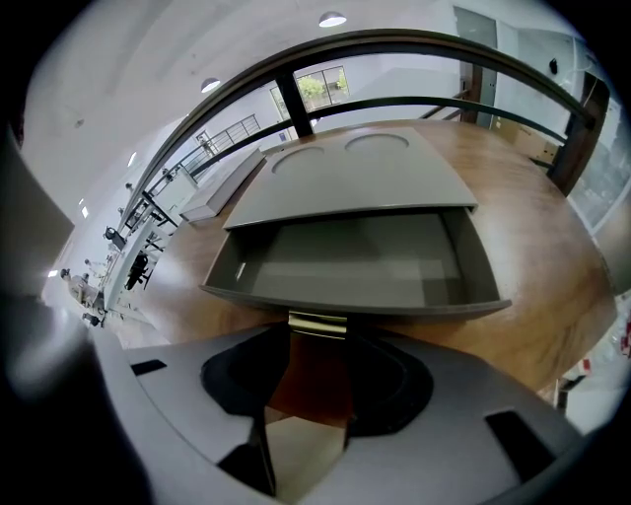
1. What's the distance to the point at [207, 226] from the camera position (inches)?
11 inches
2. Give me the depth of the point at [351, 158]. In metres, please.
0.15 metres
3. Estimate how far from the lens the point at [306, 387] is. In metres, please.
0.09 metres
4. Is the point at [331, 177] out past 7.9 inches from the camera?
No
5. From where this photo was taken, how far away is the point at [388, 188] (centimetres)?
10 centimetres
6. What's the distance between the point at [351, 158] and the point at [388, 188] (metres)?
0.07 metres
